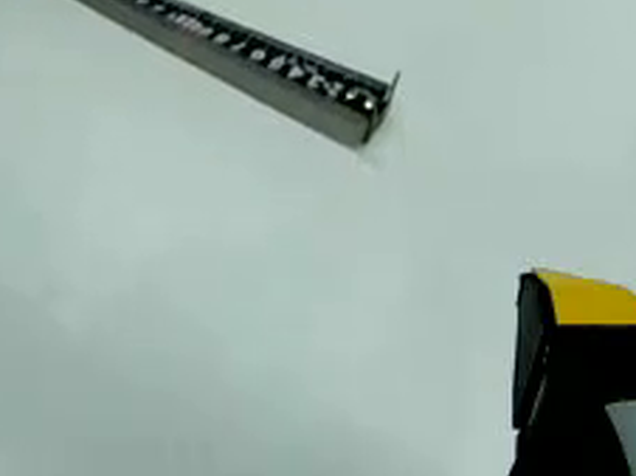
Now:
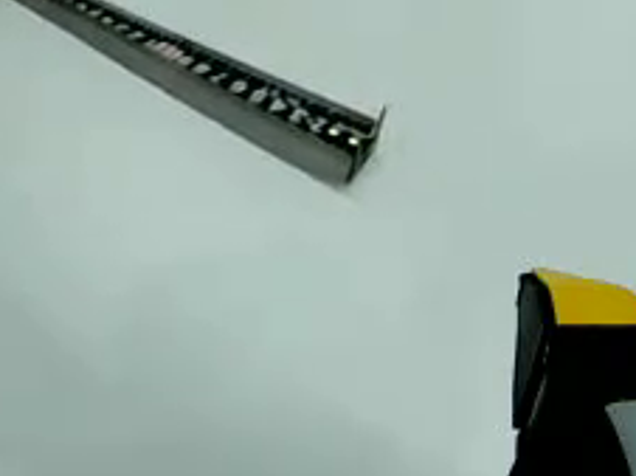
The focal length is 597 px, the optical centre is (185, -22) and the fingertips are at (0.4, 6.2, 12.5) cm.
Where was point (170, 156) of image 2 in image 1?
[193, 121]
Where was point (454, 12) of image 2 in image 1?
out of view
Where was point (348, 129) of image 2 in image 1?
[363, 93]
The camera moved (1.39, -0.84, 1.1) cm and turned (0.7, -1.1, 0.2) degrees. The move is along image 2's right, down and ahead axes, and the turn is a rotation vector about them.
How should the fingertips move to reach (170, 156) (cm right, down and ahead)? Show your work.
Same point in image 1: (193, 121)
Lens distortion: small
With the camera's turn undone = (193, 121) rotated by (-0.7, 1.1, -0.2) degrees = (205, 129)
Parallax in x = 205 - 170 = 35 px
Pixels from centre = 205 - 185 = 20 px
Depth = (focal length · move right - pixels from centre · move ahead) / parallax = (597 · 1.39 - 20 · 1.1) / 35 = (829.83 - 22) / 35 = 807.83 / 35 = 23.1 cm
Right of the camera ≈ -0.6 cm
Down from the camera ≈ 7.1 cm
Offset = (right, down, depth) - fingertips = (-0.6, 7.1, 23.1) - (0.4, 6.2, 12.5) = (-1.0, 0.9, 10.6) cm
Between the fingers? no
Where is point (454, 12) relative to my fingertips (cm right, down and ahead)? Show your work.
Same point in image 1: out of view, so can't triangulate
Depth ≈ 28.2 cm
Right of the camera ≈ 13.7 cm
Down from the camera ≈ 1.7 cm
Offset = (right, down, depth) - fingertips = (13.7, 1.7, 28.2) - (0.4, 6.2, 12.5) = (13.3, -4.5, 15.7) cm
Between the fingers? no
